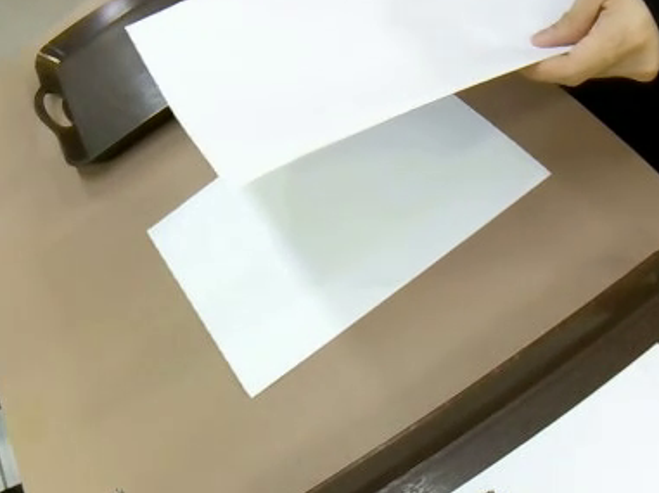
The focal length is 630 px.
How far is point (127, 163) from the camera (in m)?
0.630
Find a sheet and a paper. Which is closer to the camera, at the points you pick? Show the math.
Sheet: at (284, 258), depth ≈ 51.9 cm
Paper: at (326, 45), depth ≈ 37.9 cm
Compare the depths: 37.9 < 51.9
Closer: paper
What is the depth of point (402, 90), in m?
0.352
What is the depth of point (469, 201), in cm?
48.6
